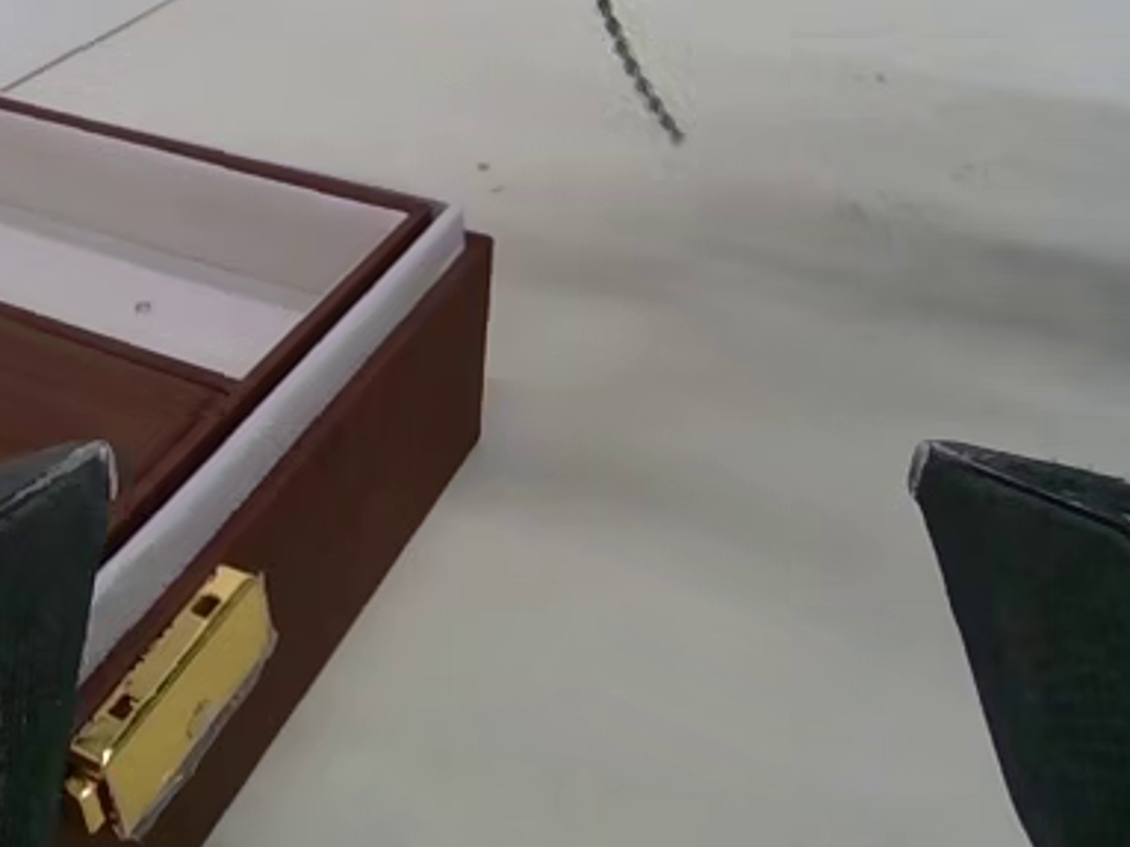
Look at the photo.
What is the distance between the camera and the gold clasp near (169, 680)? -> 0.141 m
